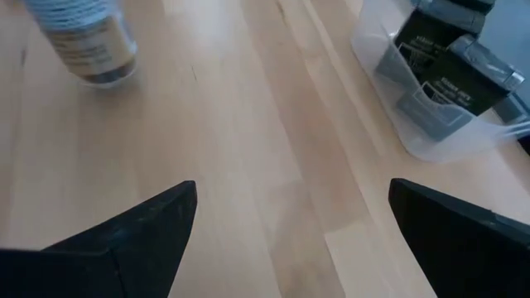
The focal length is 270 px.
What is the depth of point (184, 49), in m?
0.29
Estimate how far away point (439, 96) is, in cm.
22.8
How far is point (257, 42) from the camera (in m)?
0.31
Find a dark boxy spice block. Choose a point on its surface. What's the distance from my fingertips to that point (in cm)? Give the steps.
Where the fingertips would meet: pixel (291, 196), depth ≈ 10.9 cm
Dark boxy spice block: pixel (468, 81), depth ≈ 20.4 cm
Ahead = object depth - fingertip depth = 20.4 - 10.9 = 9.5 cm
Right of the fingertips ≈ 14.7 cm
Down from the fingertips ≈ -7.2 cm
Distance = √(ahead² + right² + down²) = √(9.5² + 14.7² + (-7.2)²) = 18.9 cm
